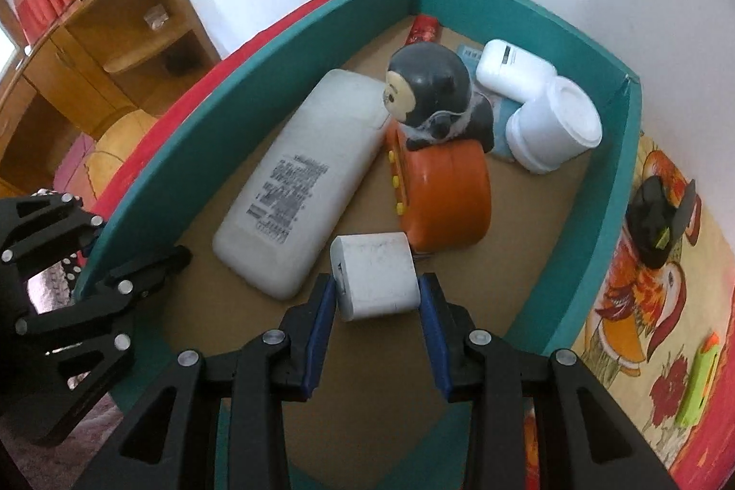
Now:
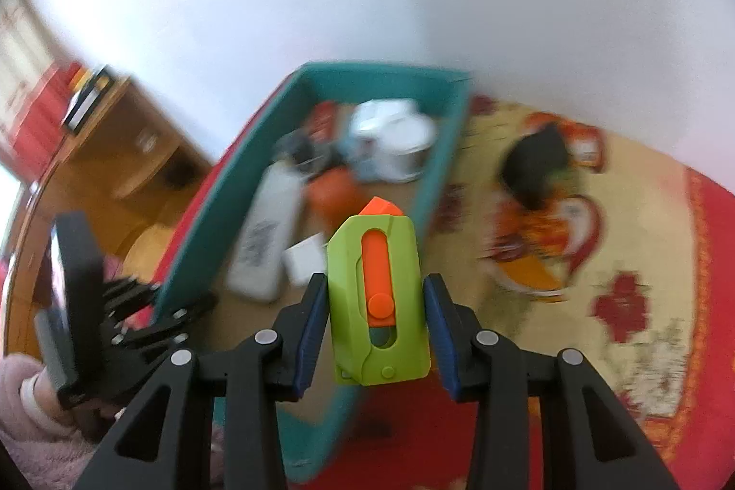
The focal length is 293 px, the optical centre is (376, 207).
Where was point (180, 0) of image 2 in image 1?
out of view
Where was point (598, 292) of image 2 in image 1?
[660, 372]
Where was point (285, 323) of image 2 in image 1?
on the gripper
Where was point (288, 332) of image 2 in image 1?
on the gripper
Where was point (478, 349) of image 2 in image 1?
on the gripper
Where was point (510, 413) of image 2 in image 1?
on the gripper
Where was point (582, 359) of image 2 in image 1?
on the gripper
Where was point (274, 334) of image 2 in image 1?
on the gripper
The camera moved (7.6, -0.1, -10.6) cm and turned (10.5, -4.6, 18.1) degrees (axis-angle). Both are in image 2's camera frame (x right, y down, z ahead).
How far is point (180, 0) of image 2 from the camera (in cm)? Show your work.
Match in image 1: out of view, so can't triangulate
Depth by eye ≈ 30.8 cm
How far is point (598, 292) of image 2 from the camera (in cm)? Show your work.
Match in image 1: (660, 372)
Lens distortion: too large to triangulate
Depth by eye ≈ 17.9 cm
